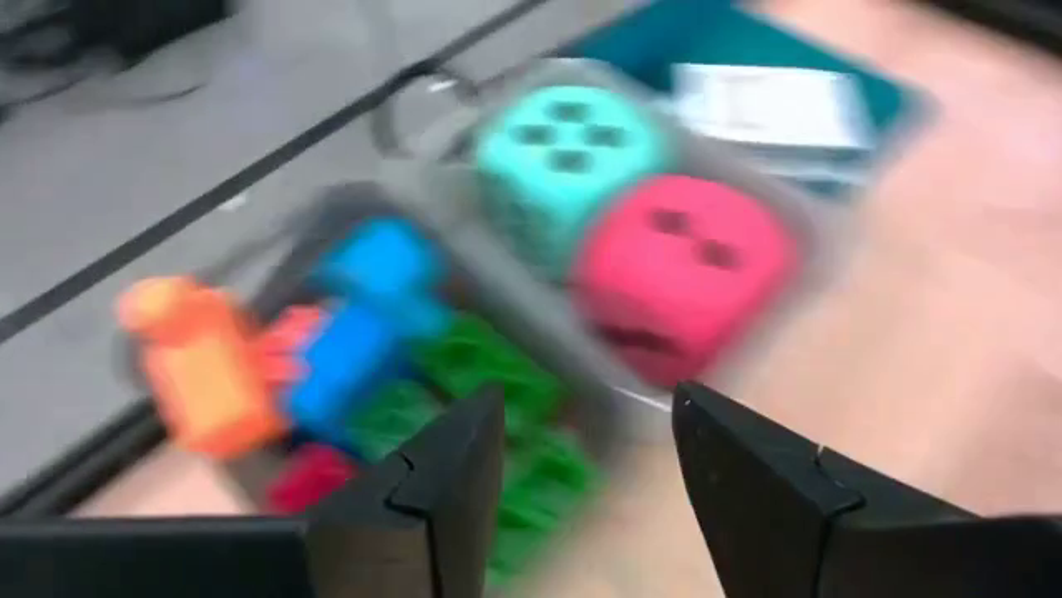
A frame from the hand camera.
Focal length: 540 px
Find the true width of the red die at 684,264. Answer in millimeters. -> Somewhere near 97 mm.
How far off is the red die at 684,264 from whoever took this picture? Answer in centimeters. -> I'd say 24.0 cm.
